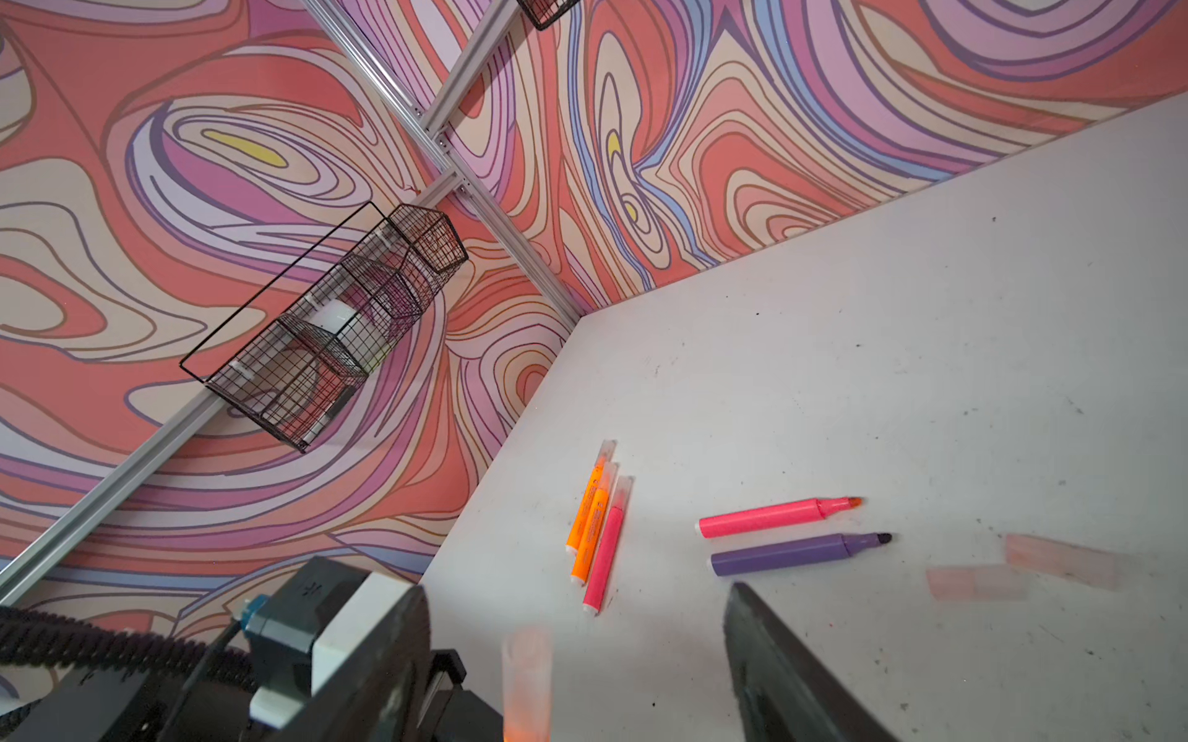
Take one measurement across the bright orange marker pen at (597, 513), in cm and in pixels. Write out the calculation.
Actual size ≈ 13.2 cm
Edges: (577, 583), (612, 462)
Size in pixels = √((612 - 577)² + (583 - 462)²) = 126 px
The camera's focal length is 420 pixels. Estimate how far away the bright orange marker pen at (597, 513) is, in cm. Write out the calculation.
Distance = focal length · actual size / size in pixels = 420 · 13.2 / 126 = 44.0 cm
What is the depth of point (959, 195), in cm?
42.0
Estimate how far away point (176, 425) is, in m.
0.518
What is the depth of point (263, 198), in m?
0.631
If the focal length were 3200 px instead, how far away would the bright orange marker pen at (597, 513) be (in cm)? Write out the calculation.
Distance = focal length · actual size / size in pixels = 3200 · 13.2 / 126 = 335.2 cm
